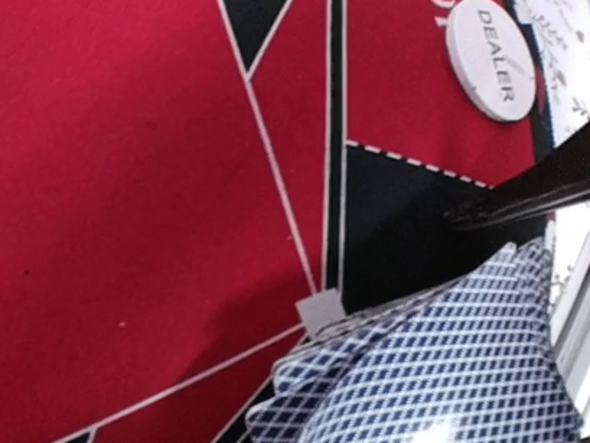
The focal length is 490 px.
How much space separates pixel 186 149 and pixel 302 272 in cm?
4.0

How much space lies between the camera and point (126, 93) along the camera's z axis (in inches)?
3.90

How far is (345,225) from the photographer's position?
0.409 feet

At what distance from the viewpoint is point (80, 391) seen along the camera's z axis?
0.292 feet

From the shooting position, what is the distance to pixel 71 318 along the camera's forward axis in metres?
0.090

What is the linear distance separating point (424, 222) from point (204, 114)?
0.229 ft

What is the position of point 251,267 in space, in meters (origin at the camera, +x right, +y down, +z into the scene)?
(-0.010, 0.010, 0.111)

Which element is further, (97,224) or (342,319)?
(342,319)

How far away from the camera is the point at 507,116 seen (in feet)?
0.522

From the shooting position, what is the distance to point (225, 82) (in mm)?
111

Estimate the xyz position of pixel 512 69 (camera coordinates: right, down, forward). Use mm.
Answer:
(80, -57, 164)

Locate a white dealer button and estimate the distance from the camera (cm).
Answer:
(492, 56), 15.8 cm

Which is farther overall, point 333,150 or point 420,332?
point 333,150

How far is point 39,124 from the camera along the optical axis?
0.294ft

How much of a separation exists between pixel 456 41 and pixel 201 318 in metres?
0.118

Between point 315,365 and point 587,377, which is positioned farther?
point 587,377

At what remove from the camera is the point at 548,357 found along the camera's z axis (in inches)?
4.76

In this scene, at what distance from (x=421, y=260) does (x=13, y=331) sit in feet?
0.349
